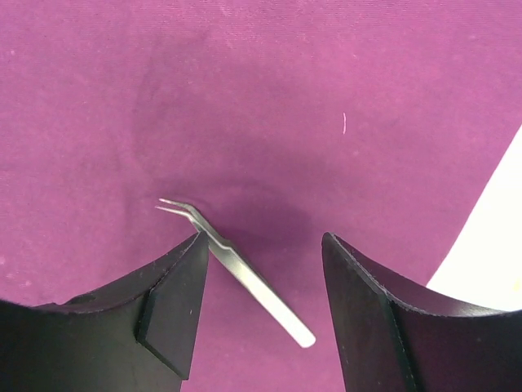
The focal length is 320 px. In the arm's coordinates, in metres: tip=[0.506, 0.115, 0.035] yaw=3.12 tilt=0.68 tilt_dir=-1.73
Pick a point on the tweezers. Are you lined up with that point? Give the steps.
Tweezers: pixel (245, 270)
Going straight down, the gripper lands at: (261, 229)
Offset right in the image ≈ -0.009 m
Offset up in the image ≈ -0.022 m
Image right, in the arm's axes = (cos(yaw), sin(yaw)) = (cos(3.12), sin(3.12)) = (-1.000, 0.022)
Image up, in the arm's axes = (-sin(yaw), cos(yaw)) = (-0.022, -1.000)
Move = offset right · image right + offset up · image up = -0.009 · (-1.000, 0.022) + (-0.022) · (-0.022, -1.000) = (0.009, 0.022) m
Goal = tip + move = (0.506, 0.115) + (0.009, 0.022) = (0.515, 0.137) m
Length of the move = √(0.009² + 0.022²) = 0.024 m
Lined up (within 0.02 m)? 0.024 ≥ 0.02, so no
